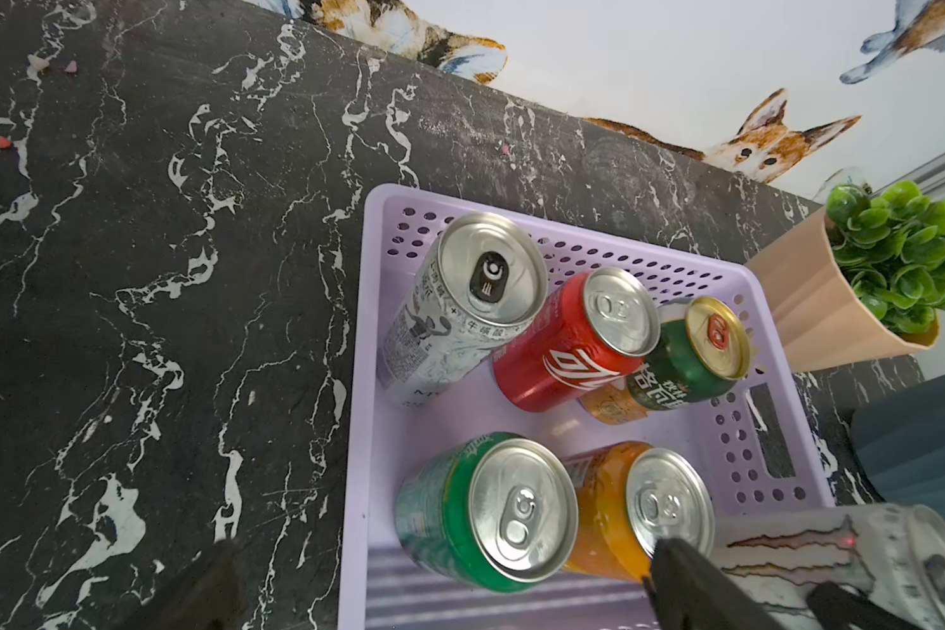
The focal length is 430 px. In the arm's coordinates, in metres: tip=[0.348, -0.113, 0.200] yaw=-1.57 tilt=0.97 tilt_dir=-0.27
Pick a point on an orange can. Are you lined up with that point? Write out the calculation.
Orange can: pixel (641, 509)
Going straight down, the gripper lands at: (361, 550)
Error right in the image ≈ 0.128 m
Error up in the image ≈ 0.017 m
Image right, in the arm's axes = (cos(yaw), sin(yaw)) = (cos(-1.57), sin(-1.57)) = (0.001, -1.000)
Image up, in the arm's axes = (-sin(yaw), cos(yaw)) = (1.000, 0.001)
Move = error right × image right + error up × image up = 0.128 × (0.001, -1.000) + 0.017 × (1.000, 0.001) = (0.017, -0.128) m
New position = tip + move = (0.348, -0.113) + (0.017, -0.128) = (0.365, -0.241) m
Length of the move = √(0.017² + (-0.128)²) = 0.129 m
Lined up (within 0.02 m)? 0.129 ≥ 0.02, so no
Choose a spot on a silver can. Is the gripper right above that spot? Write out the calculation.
Silver can: pixel (845, 561)
Going straight down, the gripper lands at: (361, 550)
Error right in the image ≈ 0.230 m
Error up in the image ≈ -0.005 m
Image right, in the arm's axes = (cos(yaw), sin(yaw)) = (cos(-1.57), sin(-1.57)) = (0.001, -1.000)
Image up, in the arm's axes = (-sin(yaw), cos(yaw)) = (1.000, 0.001)
Move = error right × image right + error up × image up = 0.230 × (0.001, -1.000) + (-0.005) × (1.000, 0.001) = (-0.005, -0.230) m
New position = tip + move = (0.348, -0.113) + (-0.005, -0.230) = (0.343, -0.343) m
Length of the move = √((-0.005)² + (-0.230)²) = 0.230 m
Lined up (within 0.02 m)? 0.230 ≥ 0.02, so no
